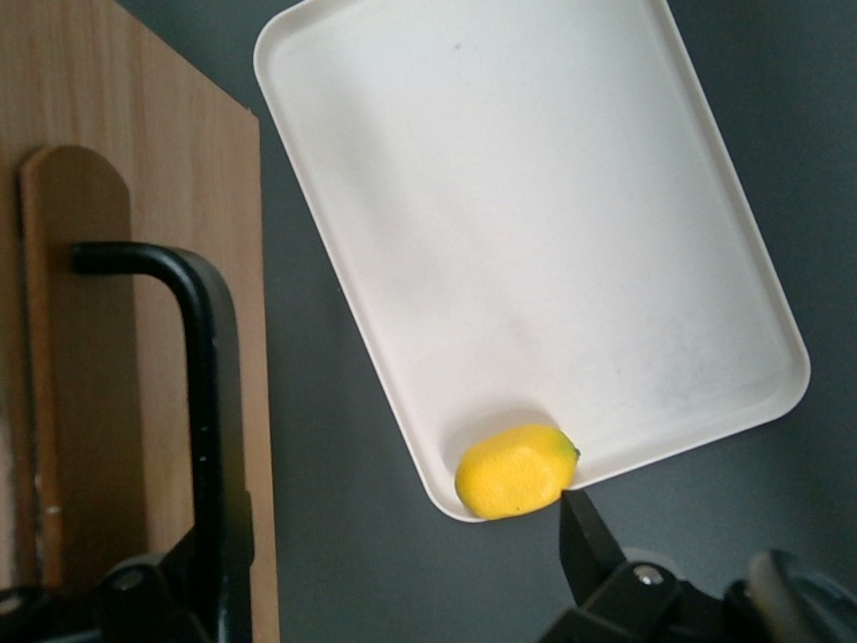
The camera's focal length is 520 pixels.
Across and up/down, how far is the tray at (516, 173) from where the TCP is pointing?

To aim the arm at the tray, jog it 6.4 centimetres to the right and 12.9 centimetres up.

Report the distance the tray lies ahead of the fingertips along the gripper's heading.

Projected onto the approach axis, the distance from the fingertips to the tray comes to 21.7 centimetres.

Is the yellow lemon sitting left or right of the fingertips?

The lateral correction needed for the yellow lemon is to the right.

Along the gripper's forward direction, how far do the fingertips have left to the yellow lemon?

The fingertips would draw even with the yellow lemon after a forward move of 16.3 centimetres.

